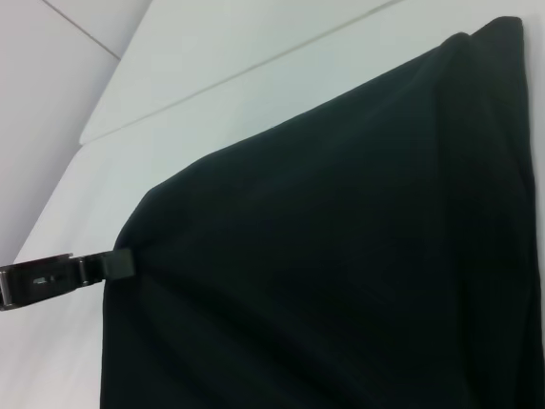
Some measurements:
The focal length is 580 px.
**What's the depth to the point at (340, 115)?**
From the viewpoint of this photo, the point at (340, 115) is 14.6in away.

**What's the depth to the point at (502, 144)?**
From the viewpoint of this photo, the point at (502, 144) is 10.8in away.

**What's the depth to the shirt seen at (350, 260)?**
From the viewpoint of this photo, the shirt seen at (350, 260) is 11.7in away.

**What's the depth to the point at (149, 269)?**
From the viewpoint of this photo, the point at (149, 269) is 15.8in away.

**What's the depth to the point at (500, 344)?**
From the viewpoint of this photo, the point at (500, 344) is 9.0in away.

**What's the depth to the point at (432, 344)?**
From the viewpoint of this photo, the point at (432, 344) is 9.6in away.

